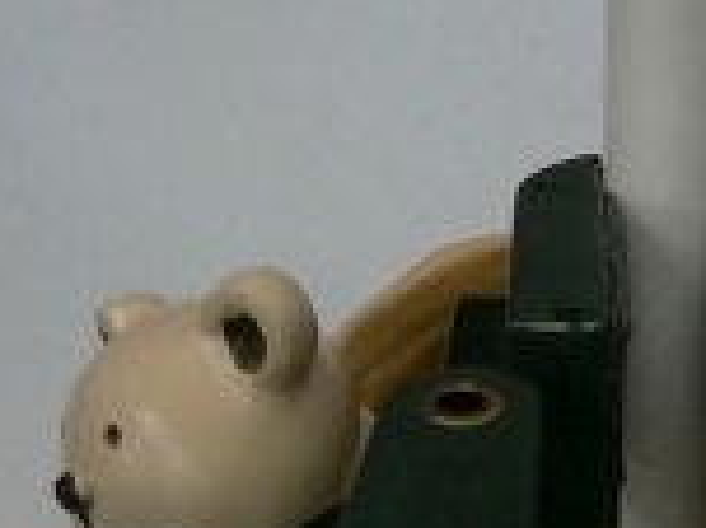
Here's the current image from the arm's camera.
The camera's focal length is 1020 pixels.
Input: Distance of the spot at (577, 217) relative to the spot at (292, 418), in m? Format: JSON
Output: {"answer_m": 0.030}
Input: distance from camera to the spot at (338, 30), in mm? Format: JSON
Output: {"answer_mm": 311}
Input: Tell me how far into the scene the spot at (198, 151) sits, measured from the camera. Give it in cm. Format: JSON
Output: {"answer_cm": 28.9}
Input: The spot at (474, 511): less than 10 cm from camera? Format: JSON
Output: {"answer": true}
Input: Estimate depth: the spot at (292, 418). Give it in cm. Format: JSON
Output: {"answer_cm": 8.9}
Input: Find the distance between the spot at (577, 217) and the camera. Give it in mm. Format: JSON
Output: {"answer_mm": 91}
